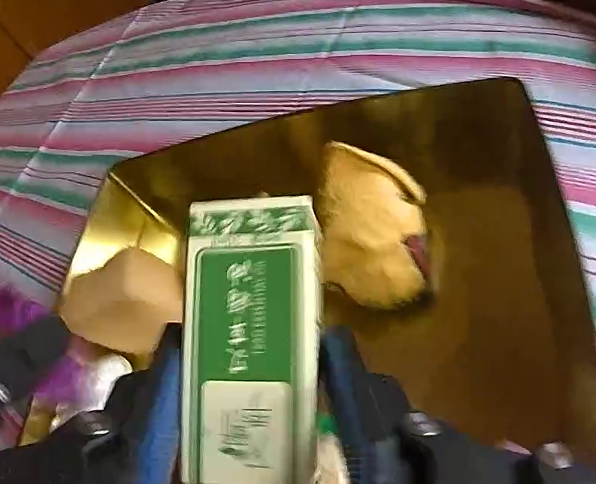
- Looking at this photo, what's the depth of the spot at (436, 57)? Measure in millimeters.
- The camera is 307 millimeters from the spot at (436, 57).
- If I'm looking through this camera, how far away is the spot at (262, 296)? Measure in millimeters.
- About 108 millimeters from the camera.
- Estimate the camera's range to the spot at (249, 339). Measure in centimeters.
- 10.6 centimeters or so.
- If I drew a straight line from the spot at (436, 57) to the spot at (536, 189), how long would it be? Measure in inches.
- The distance is about 5.5 inches.
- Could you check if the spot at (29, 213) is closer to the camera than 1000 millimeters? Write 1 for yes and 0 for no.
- 1
